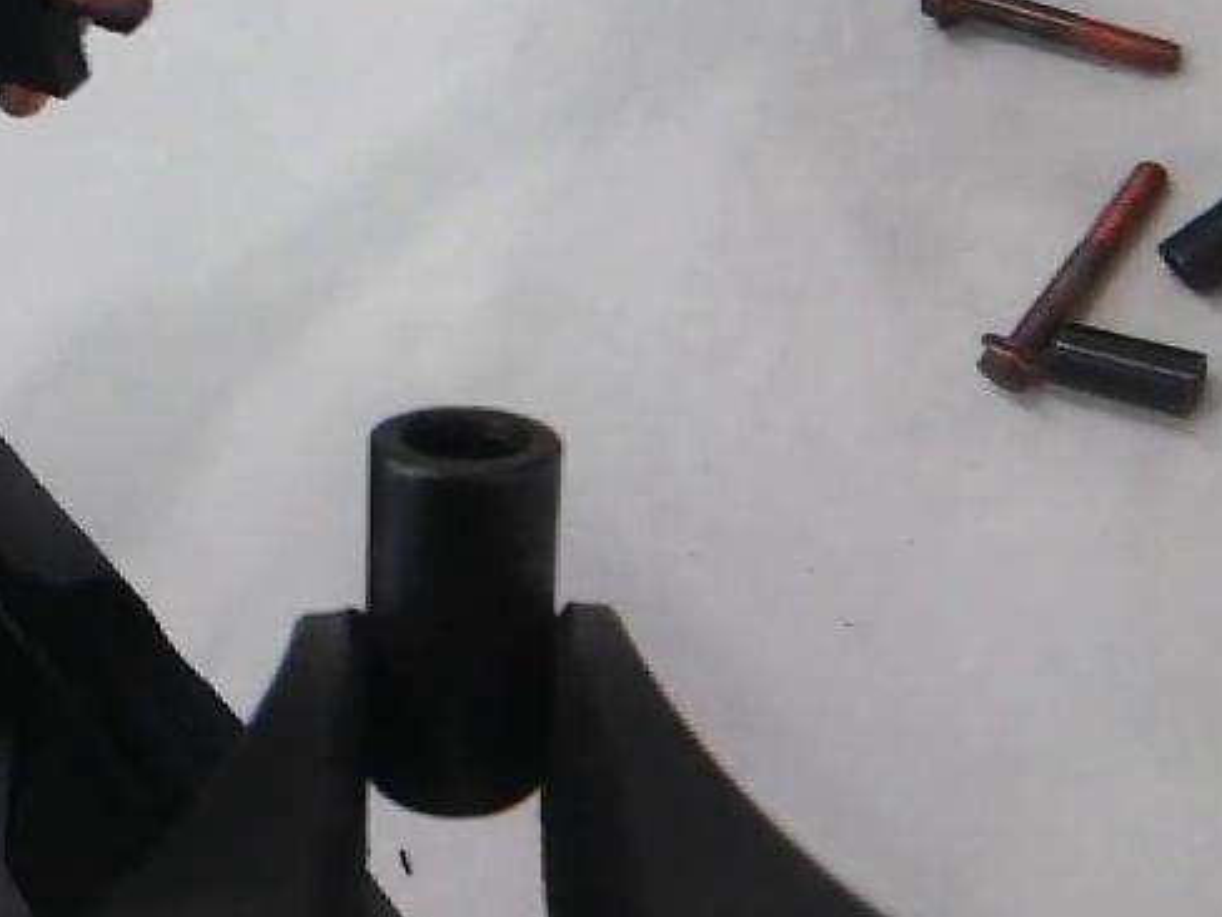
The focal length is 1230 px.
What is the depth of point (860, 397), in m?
0.38
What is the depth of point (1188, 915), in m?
0.30
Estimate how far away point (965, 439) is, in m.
0.36
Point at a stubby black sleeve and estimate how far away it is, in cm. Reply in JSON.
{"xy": [459, 502], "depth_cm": 10.6}
